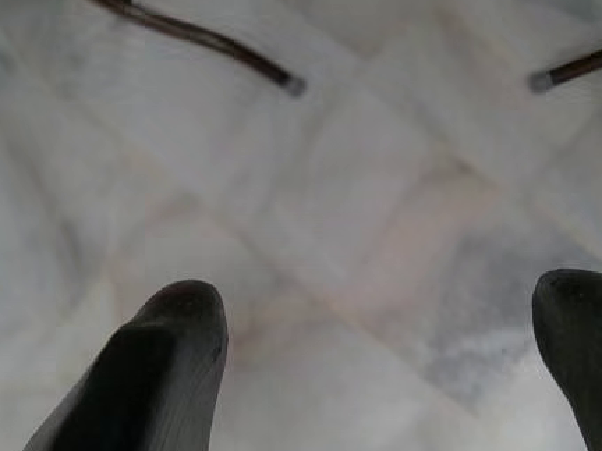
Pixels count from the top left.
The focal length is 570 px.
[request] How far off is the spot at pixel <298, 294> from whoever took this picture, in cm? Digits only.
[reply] 68.0
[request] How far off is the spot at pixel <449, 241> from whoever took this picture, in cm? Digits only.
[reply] 68.3
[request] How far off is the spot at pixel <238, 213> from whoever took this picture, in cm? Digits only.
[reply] 72.1
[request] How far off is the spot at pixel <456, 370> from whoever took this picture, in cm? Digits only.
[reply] 63.5
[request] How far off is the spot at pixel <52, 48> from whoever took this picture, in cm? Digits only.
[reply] 85.6
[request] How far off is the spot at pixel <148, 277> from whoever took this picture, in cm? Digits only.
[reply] 70.7
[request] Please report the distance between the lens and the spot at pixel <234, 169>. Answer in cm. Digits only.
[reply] 74.3
